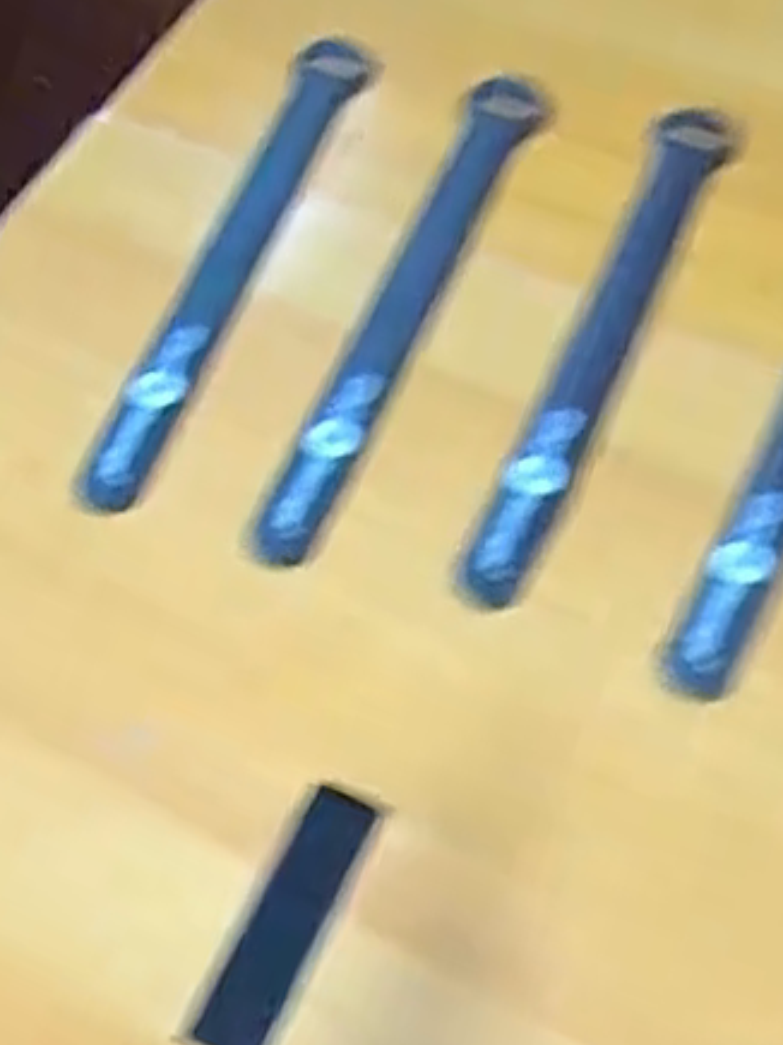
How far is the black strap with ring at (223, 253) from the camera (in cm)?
48.6
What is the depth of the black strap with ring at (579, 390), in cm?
45.9
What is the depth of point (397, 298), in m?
0.47
